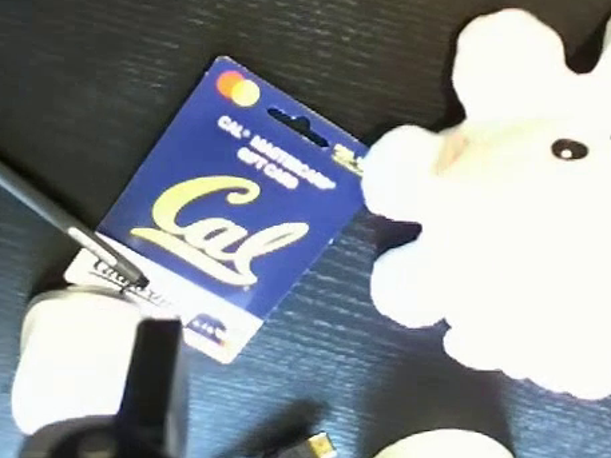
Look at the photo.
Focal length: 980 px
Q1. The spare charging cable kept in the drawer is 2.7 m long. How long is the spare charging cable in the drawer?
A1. The spare charging cable is 2.7 m long.

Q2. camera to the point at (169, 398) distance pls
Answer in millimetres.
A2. 131

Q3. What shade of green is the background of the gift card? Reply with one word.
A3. Blue

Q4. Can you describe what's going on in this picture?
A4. Several items sit on a dark, wood-grained surface, including a flat card with a large script word and a fluffy white plush toy with a dark eye at the right. A thin dark stick with a pointed tip reaches in from the left, above a whitish rounded object with a dark part in front of it. At the bottom edge there is a connector with a shiny metal end and part of another pale round object.

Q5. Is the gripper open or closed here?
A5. It's unclear from this view.

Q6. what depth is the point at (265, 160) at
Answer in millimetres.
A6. 429

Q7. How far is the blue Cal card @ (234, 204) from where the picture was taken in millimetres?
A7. 438

